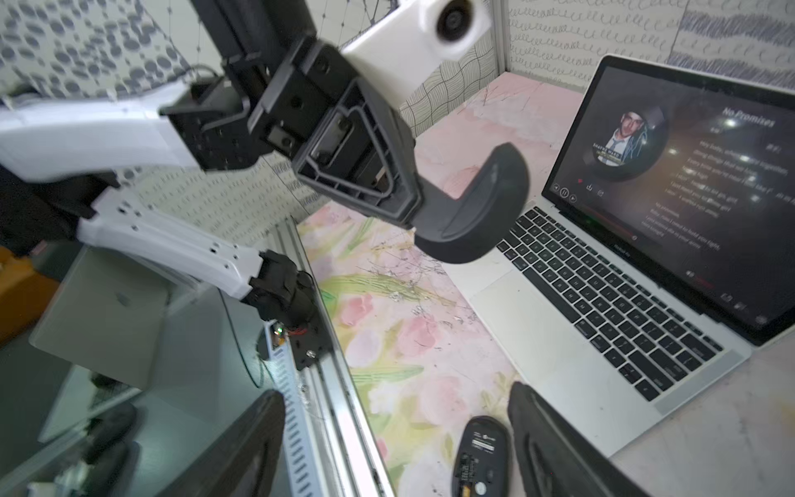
By how much, and which way, is the laptop at pixel (633, 287) off to the side of the gripper? Round it.
Answer:
For the laptop at pixel (633, 287): 0.31 m right.
How far must the end effector move forward until its tips are level with the laptop at pixel (633, 287)? Round it.
Answer:
0.24 m.
